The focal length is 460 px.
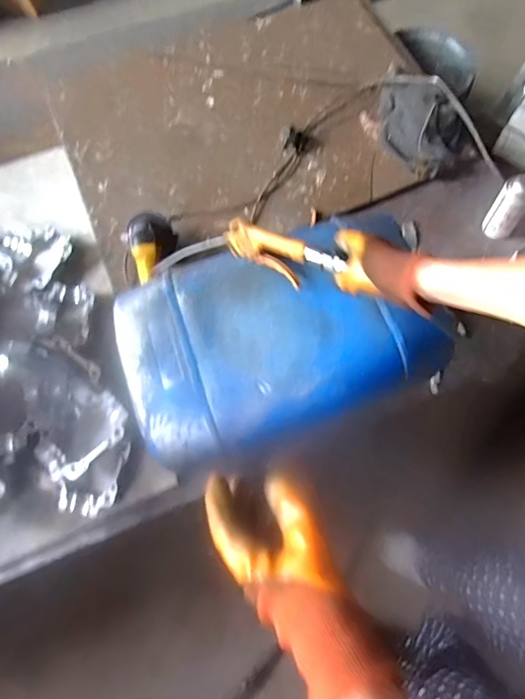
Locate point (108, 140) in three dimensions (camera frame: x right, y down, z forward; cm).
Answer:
(-33.9, -46.3, 100.6)

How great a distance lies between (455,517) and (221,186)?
3.612 feet

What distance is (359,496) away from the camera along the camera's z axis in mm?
1338

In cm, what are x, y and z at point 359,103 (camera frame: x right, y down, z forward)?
(22.3, -56.4, 101.0)

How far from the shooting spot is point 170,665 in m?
1.151

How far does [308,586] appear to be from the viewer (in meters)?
0.316

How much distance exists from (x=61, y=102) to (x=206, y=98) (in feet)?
1.082

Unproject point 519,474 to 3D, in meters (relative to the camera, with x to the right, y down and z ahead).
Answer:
(0.734, 0.352, 1.322)

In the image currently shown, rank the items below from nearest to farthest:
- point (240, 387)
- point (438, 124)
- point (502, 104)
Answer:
point (240, 387)
point (438, 124)
point (502, 104)

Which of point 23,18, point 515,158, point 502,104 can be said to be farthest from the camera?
point 23,18

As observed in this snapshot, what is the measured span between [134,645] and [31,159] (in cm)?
113.7

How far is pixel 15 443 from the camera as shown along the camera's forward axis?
2.356 ft

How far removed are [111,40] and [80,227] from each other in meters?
0.499

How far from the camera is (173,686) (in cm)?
111.6

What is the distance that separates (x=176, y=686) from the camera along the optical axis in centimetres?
111.8

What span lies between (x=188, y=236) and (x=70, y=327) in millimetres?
286

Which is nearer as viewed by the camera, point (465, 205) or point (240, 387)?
point (240, 387)

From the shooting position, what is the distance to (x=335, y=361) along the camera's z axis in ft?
2.054

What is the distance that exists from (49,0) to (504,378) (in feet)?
7.021

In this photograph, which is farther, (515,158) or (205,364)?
(515,158)

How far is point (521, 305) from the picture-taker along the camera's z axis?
428 millimetres

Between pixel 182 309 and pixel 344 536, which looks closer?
pixel 182 309

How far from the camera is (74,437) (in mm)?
763
